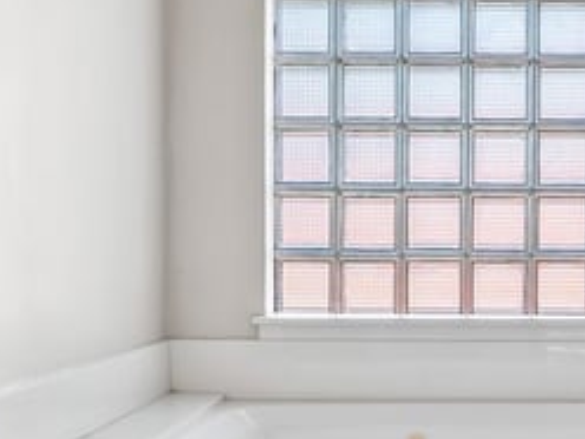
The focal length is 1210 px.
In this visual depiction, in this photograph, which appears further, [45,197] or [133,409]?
[133,409]

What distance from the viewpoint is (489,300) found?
3.82 m

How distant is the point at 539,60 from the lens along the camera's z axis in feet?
12.5

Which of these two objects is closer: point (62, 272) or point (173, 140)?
point (62, 272)

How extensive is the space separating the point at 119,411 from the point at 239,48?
1217 millimetres

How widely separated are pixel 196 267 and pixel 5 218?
1.31 meters

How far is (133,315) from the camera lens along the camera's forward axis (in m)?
3.46

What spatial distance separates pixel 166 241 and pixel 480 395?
1081mm

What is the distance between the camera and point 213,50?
3818mm

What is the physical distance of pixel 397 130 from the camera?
3.86 metres

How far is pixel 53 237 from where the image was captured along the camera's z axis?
9.28 ft

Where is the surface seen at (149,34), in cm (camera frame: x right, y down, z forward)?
(-41, -54, 365)

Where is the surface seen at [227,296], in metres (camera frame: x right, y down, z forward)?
(-0.20, 0.24, 3.79)

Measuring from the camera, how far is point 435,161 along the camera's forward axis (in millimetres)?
3853

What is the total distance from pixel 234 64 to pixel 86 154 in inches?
34.3

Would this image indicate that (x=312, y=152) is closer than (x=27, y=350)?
No

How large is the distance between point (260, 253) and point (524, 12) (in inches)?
44.7

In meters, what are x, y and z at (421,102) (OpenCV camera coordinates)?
(0.41, -0.37, 3.85)

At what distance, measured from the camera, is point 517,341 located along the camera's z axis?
3.66 m

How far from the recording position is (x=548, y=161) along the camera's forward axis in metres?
3.81

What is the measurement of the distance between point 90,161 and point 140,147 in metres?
0.44
